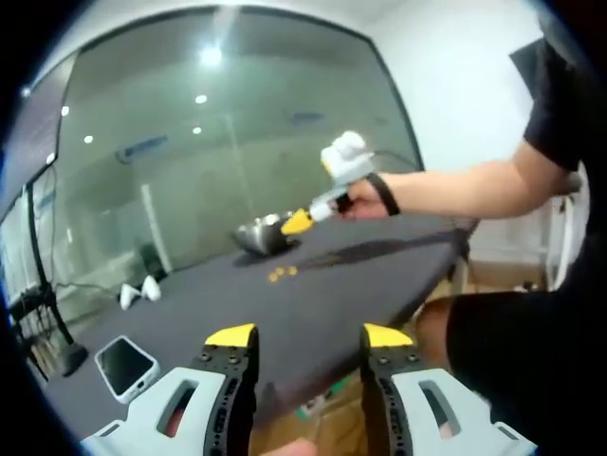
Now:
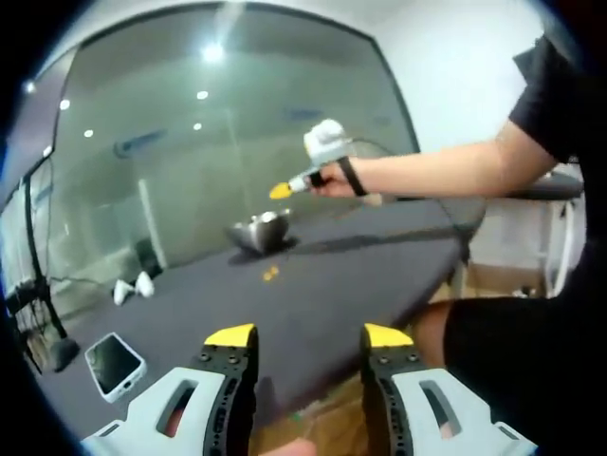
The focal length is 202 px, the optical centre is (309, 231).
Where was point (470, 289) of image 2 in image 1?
[470, 285]
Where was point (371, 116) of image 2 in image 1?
[369, 116]
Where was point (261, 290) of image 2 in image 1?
[265, 291]
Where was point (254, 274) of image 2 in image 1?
[258, 275]
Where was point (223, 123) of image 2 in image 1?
[223, 127]
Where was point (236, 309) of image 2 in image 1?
[244, 309]
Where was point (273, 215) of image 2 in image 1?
[276, 217]
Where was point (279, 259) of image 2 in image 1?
[283, 261]
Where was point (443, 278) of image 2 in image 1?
[441, 277]
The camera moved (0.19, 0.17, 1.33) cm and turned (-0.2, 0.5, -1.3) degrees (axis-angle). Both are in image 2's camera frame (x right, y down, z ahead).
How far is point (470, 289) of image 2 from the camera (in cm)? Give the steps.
Same point in image 1: (470, 285)
Lens distortion: too large to triangulate
Depth by eye ≈ 110.9 cm
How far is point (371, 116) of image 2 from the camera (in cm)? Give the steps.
Same point in image 1: (369, 116)
Lens distortion: too large to triangulate
Depth by eye ≈ 117.0 cm
